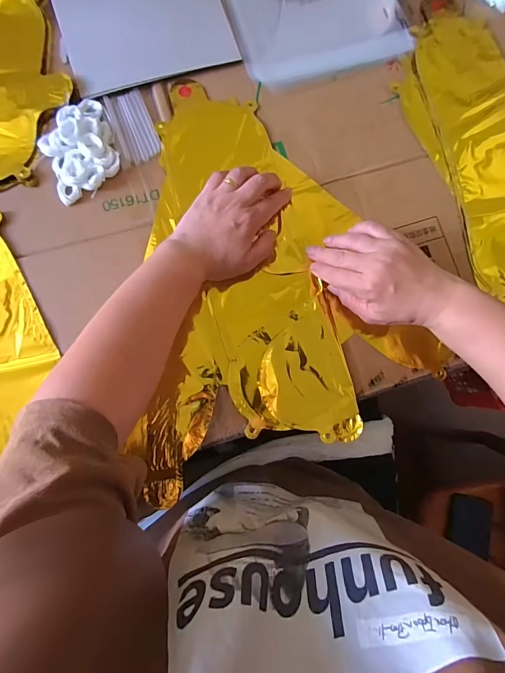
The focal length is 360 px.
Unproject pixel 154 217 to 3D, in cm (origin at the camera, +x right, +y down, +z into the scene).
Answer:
(-11.0, -13.3, 40.6)

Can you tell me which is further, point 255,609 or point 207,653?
point 255,609

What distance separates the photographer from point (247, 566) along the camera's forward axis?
0.815ft

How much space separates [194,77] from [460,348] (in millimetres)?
425

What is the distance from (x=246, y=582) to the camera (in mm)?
237

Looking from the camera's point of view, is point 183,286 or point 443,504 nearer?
point 183,286

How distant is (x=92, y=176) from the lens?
0.39 meters

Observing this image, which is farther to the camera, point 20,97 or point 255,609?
point 20,97

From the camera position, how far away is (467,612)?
218mm

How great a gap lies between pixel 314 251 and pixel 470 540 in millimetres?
685

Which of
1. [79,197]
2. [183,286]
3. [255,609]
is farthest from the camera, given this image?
[79,197]

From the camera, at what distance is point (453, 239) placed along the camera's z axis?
16.66 inches

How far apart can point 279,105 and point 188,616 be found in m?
0.50

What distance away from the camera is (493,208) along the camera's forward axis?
429 mm

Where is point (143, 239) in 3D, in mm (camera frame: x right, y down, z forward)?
(-122, -108, 404)

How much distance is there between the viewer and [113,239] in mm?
402

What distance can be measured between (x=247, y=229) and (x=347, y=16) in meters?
0.34

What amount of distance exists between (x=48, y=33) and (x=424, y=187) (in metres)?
0.48

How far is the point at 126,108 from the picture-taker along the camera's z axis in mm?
419

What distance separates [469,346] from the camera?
0.34 meters

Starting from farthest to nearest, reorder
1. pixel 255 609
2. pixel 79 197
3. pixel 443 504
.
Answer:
pixel 443 504, pixel 79 197, pixel 255 609

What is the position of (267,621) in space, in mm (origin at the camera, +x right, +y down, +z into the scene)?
(9, 177, 224)

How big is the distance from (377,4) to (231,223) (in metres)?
0.37
